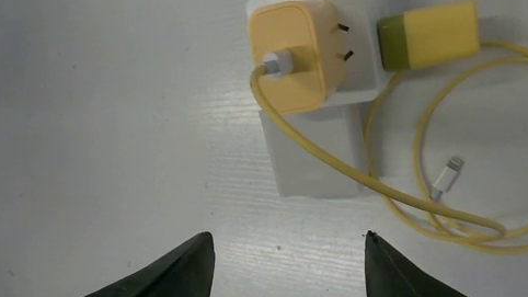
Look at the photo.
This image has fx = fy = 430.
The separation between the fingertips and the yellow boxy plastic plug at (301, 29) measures 8.2 cm.
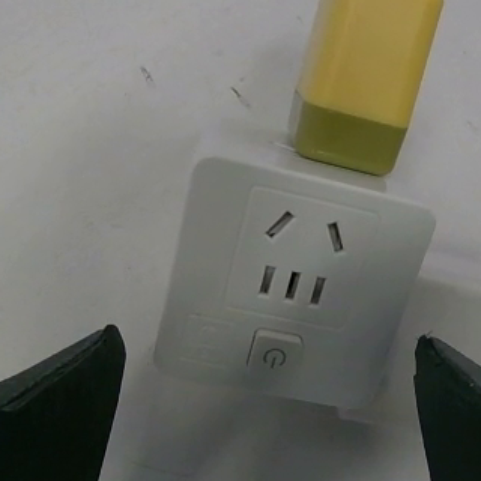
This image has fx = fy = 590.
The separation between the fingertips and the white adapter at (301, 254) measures 2.9 cm.
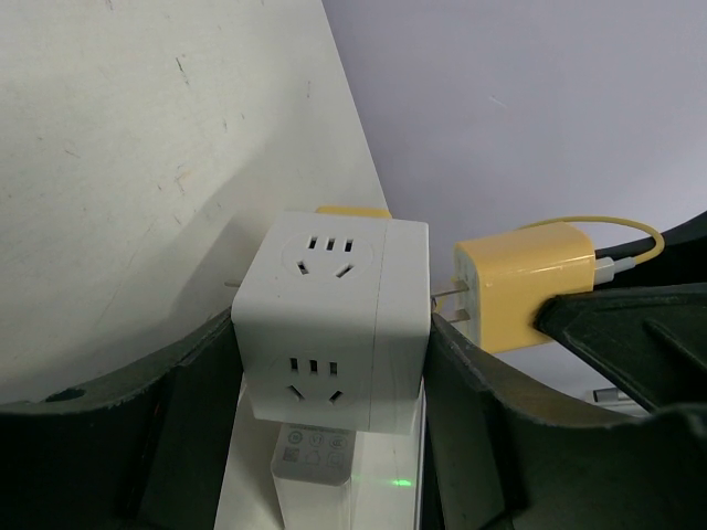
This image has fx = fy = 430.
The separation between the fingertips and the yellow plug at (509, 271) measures 6.2 cm.
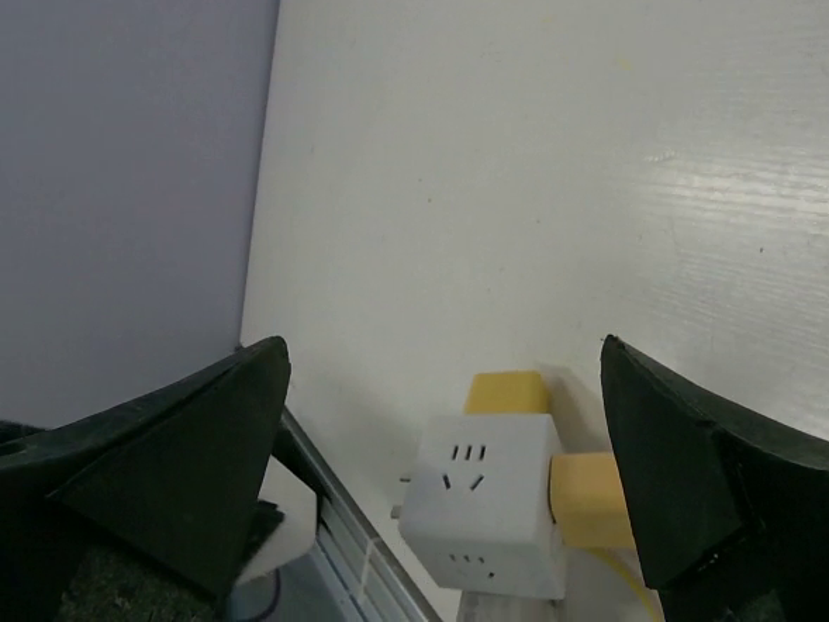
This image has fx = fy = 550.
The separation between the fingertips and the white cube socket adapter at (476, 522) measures 9.9 cm.
